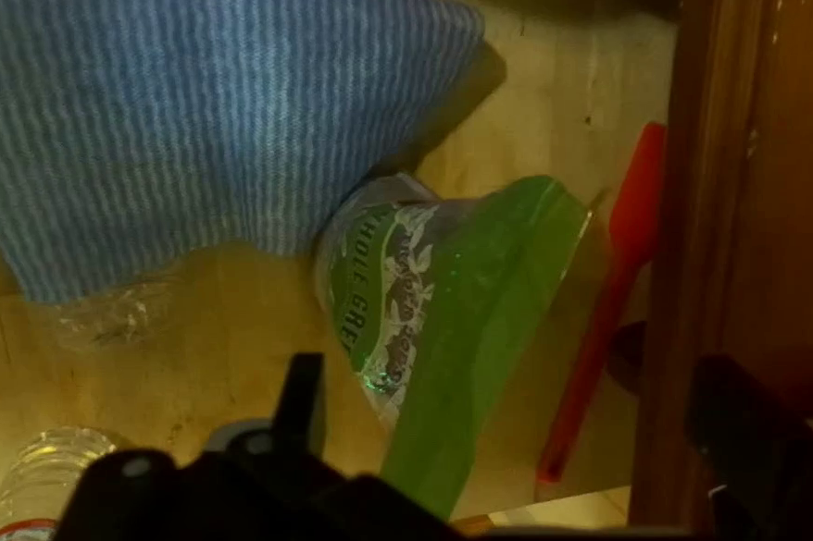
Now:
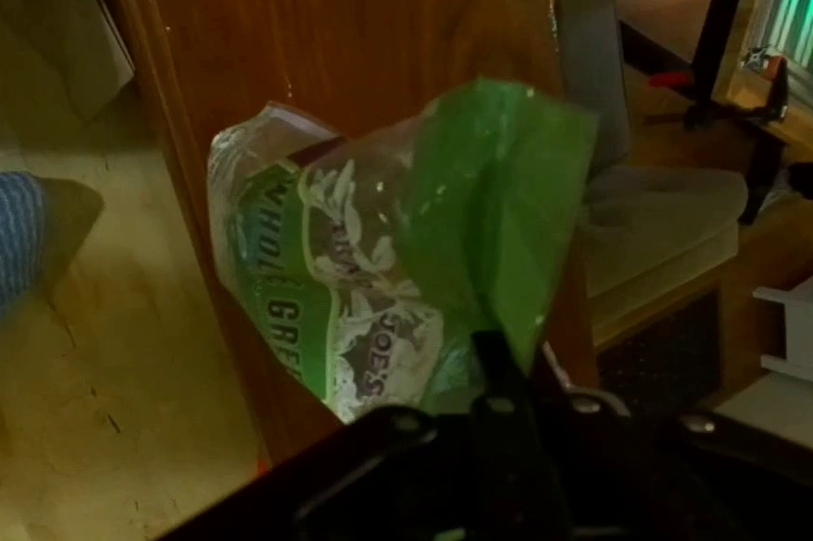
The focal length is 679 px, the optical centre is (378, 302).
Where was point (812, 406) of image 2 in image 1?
out of view
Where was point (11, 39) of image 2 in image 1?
out of view
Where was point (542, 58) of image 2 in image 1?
out of view
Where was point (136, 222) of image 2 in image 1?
[528, 107]
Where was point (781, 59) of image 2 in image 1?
out of view
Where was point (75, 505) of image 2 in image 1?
[361, 412]
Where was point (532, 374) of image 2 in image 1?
on the gripper
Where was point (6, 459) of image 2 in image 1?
[315, 337]
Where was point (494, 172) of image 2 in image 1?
moved
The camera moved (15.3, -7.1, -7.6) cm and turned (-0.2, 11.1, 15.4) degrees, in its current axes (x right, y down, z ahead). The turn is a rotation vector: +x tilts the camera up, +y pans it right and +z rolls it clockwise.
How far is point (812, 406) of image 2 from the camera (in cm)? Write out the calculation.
Match in image 1: out of view, so can't triangulate
Depth ~ 228.5 cm
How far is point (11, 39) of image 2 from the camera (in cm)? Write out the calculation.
Match in image 1: out of view, so can't triangulate
Depth ~ 43.3 cm
